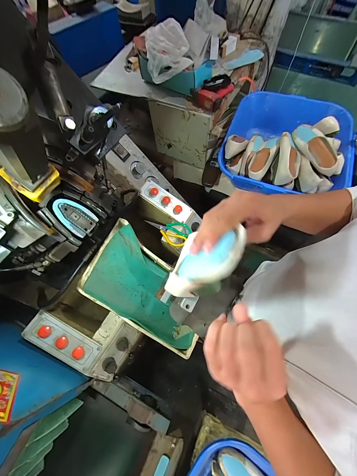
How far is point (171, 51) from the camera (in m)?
0.692
